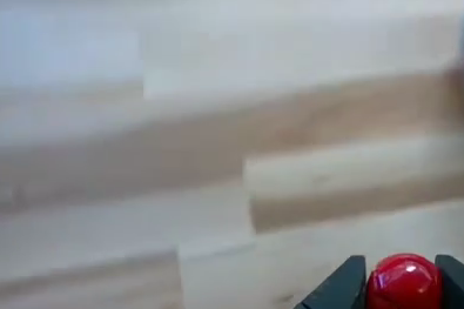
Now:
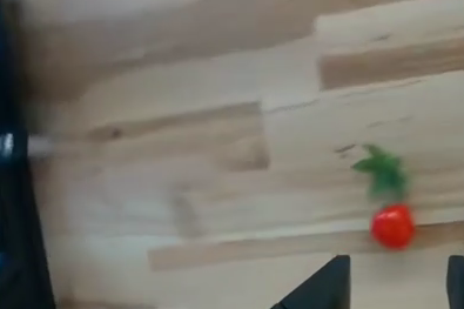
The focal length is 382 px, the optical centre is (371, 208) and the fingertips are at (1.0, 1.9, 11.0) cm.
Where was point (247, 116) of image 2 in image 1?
[159, 268]
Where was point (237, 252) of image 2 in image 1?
out of view
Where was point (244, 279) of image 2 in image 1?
out of view
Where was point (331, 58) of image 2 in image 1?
[265, 200]
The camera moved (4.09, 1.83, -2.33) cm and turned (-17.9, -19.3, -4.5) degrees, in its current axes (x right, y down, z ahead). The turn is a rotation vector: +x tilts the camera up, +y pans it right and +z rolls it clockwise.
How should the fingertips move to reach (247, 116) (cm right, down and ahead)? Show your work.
In image 1: (159, 268)
Lens distortion: small
With the camera's turn undone = (159, 268) rotated by (17.9, 19.3, 4.5) degrees = (306, 136)
Shift in x = 306 - 247 = 59 px
Pixels from centre = 306 - 371 = -65 px
Depth = (focal length * move right - pixels from centre * move ahead) / shift = (382 * 4.09 - (-65) * (-2.33)) / 59 = (1562.38 - 151.45) / 59 = 1410.93 / 59 = 23.9 cm
Right of the camera = (x - centre x) * depth / focal length = (247 - 371) * 23.9 / 382 = -7.8 cm
Down from the camera = (y - centre y) * depth / focal length = (116 - 208) * 23.9 / 382 = -5.8 cm
Offset = (right, down, depth) - fingertips = (-7.8, -5.8, 23.9) - (1.0, 1.9, 11.0) = (-8.8, -7.7, 12.9) cm
Between the fingers? no
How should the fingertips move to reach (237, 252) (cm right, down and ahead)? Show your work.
In image 1: out of view, so can't triangulate
Depth by eye: about 25.4 cm
Right of the camera = (x - centre x) * depth / focal length = (237 - 371) * 25.4 / 382 = -8.9 cm
Down from the camera = (y - centre y) * depth / focal length = (252 - 208) * 25.4 / 382 = 2.9 cm
Offset = (right, down, depth) - fingertips = (-8.9, 2.9, 25.4) - (1.0, 1.9, 11.0) = (-9.9, 1.0, 14.4) cm
Between the fingers? no
